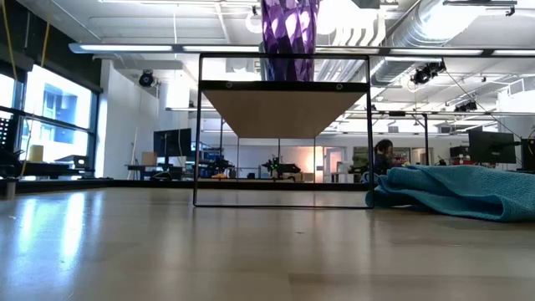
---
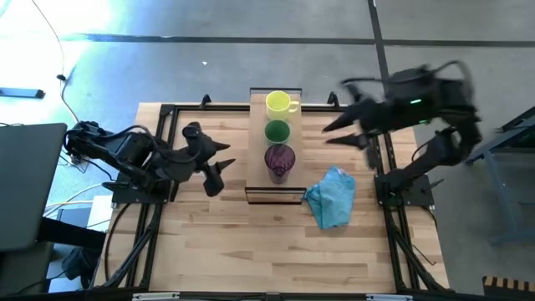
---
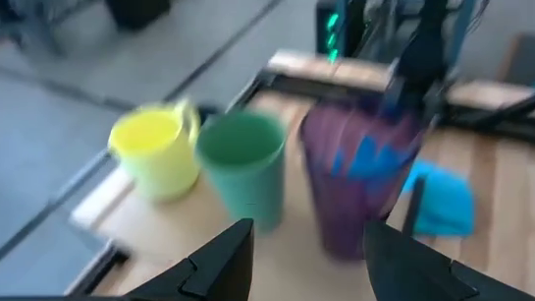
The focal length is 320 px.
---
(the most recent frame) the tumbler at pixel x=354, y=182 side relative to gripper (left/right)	right
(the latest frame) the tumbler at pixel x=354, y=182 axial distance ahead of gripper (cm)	10.8
